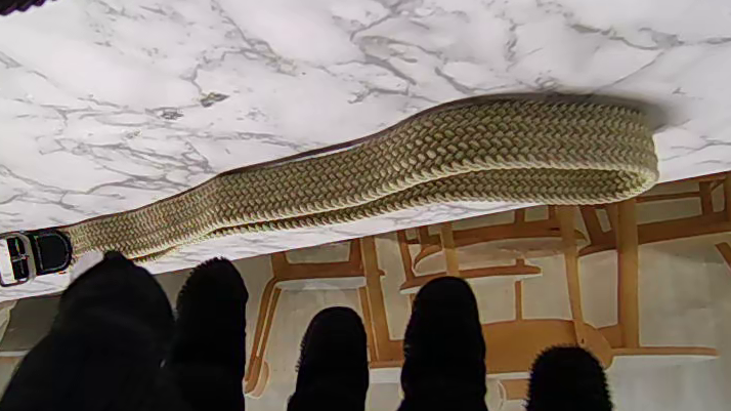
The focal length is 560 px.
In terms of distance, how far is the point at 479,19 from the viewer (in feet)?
0.682

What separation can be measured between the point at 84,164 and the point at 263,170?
9.8 centimetres

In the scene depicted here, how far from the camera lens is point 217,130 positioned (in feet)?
0.887

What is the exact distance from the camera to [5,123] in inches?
9.51

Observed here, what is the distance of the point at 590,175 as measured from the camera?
12.81 inches

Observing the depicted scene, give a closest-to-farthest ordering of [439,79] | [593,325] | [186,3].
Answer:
1. [186,3]
2. [439,79]
3. [593,325]

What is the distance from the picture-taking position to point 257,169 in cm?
31.6

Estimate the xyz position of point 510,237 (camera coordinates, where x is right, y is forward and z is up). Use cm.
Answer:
(15.9, 64.7, -3.8)

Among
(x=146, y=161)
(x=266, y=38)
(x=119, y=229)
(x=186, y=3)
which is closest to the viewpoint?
(x=186, y=3)

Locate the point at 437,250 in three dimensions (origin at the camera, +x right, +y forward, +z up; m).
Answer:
(0.083, 0.671, -0.055)

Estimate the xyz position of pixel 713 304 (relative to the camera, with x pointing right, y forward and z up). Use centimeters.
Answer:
(34.5, 59.3, -10.2)

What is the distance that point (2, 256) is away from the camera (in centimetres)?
41.4

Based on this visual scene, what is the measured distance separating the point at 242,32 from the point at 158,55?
0.035 meters

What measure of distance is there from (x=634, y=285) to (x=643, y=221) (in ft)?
0.224

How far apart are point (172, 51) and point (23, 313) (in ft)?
3.095

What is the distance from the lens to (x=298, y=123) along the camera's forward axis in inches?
10.69

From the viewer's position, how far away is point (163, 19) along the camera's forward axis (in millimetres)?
187

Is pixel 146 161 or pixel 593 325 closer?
pixel 146 161

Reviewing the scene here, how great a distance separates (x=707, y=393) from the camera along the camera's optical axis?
1.844ft

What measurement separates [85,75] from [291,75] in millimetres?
80

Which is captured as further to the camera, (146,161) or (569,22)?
(146,161)

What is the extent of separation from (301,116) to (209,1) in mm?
89

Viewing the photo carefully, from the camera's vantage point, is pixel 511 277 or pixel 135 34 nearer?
pixel 135 34
